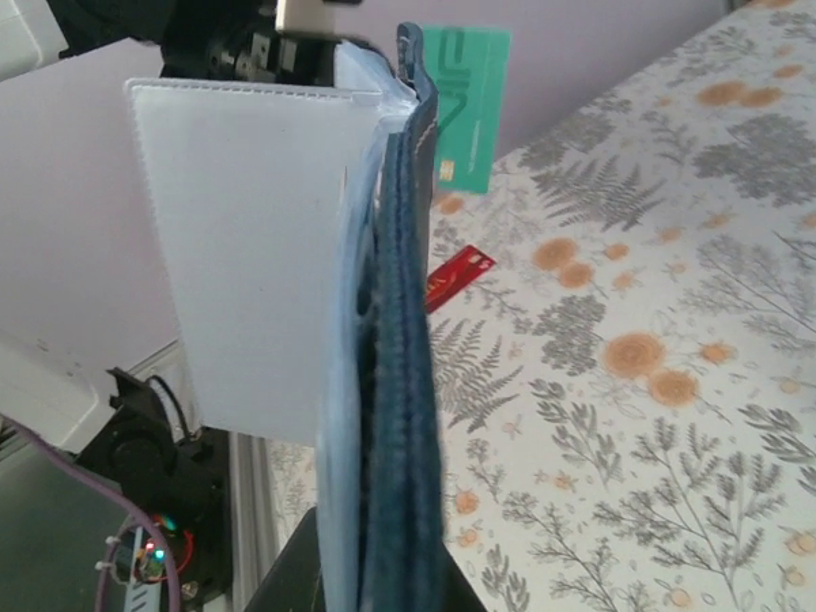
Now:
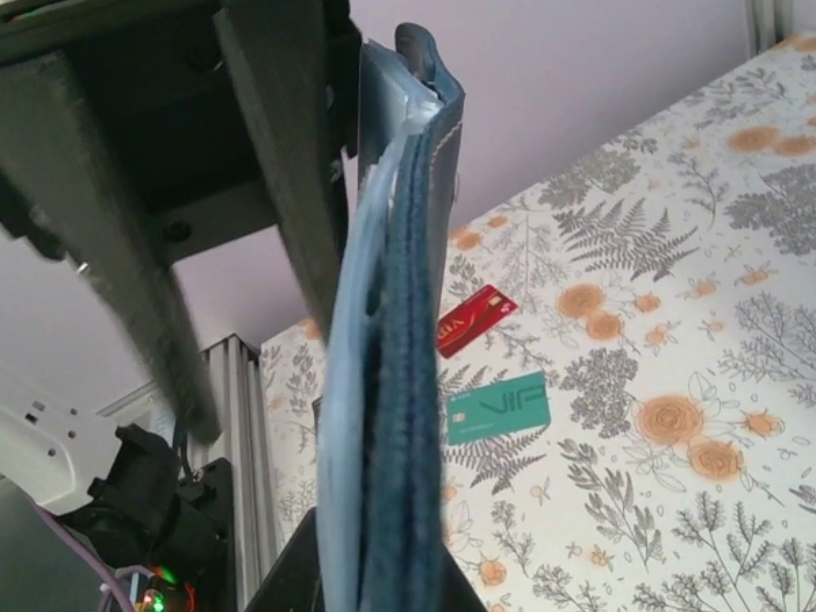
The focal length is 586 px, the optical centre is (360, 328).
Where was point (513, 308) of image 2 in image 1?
[491, 264]
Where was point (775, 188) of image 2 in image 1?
[740, 138]
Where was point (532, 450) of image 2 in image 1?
[505, 391]
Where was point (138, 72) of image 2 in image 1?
moved
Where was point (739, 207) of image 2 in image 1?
[705, 158]
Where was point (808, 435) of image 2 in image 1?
[758, 360]
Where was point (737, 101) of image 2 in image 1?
[708, 59]
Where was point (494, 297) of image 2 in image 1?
[474, 255]
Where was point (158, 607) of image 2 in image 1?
[159, 553]
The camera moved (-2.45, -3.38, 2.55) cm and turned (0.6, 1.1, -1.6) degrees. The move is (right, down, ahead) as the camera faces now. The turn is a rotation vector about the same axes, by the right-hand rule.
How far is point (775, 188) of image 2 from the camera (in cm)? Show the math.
Same point in image 1: (740, 138)
Lens distortion: small
With the camera's turn undone = (740, 138) rotated by (-0.6, -1.1, 1.6) degrees = (728, 157)
Disparity in x = 728 - 775 = -47 px
Pixels from centre = 728 - 360 = 368 px
Depth = (focal length × move right - pixels from centre × move ahead) / disparity = (586 × (-2.45) - 368 × 2.55) / (-47) = (-1435.7 - 938.4) / (-47) = -2374.1 / (-47) = 50.5 cm
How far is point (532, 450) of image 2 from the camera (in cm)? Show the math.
Same point in image 1: (505, 391)
Lens distortion: small
With the camera's turn undone = (505, 391) rotated by (-0.6, -1.1, 1.6) degrees = (491, 401)
Disparity in y = 401 - 450 = -49 px
Pixels from centre = 401 - 328 = 73 px
Depth = (focal length × move down - pixels from centre × move ahead) / disparity = (586 × (-3.38) - 73 × 2.55) / (-49) = (-1980.68 - 186.15) / (-49) = -2166.83 / (-49) = 44.2 cm
